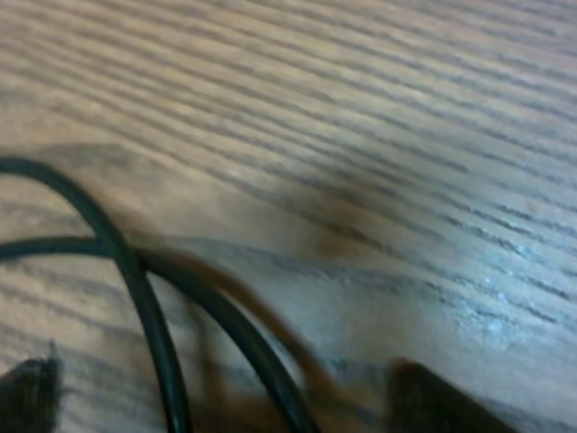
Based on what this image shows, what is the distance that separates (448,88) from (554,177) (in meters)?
0.03

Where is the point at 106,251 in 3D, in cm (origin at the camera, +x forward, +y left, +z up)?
(11.7, 4.6, -0.9)

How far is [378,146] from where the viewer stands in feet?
0.37

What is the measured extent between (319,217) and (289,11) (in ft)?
0.17

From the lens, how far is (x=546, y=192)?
105 millimetres

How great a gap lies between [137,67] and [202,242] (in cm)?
5.1

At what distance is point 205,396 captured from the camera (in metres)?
0.11

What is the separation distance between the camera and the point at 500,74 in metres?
0.11

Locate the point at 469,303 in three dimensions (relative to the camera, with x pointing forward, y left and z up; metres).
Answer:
(0.104, -0.037, -0.018)

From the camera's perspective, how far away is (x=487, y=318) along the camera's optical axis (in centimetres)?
10.3

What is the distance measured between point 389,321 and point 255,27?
7.8 cm

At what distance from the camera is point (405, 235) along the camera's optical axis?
0.11 meters

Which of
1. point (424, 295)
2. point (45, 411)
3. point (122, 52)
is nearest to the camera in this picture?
point (45, 411)

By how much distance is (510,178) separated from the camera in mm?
106

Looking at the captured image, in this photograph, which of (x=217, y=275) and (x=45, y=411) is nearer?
(x=45, y=411)

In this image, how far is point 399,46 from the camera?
0.375 feet

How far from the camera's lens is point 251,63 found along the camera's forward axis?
0.393 feet

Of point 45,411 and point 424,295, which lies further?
point 424,295

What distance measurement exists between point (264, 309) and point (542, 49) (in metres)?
0.08

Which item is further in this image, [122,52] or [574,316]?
[122,52]

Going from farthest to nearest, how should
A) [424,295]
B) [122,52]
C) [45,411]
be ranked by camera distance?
[122,52], [424,295], [45,411]

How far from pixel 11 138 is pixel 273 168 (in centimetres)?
7.7

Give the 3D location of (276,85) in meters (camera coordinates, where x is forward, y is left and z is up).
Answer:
(0.118, 0.003, 0.032)
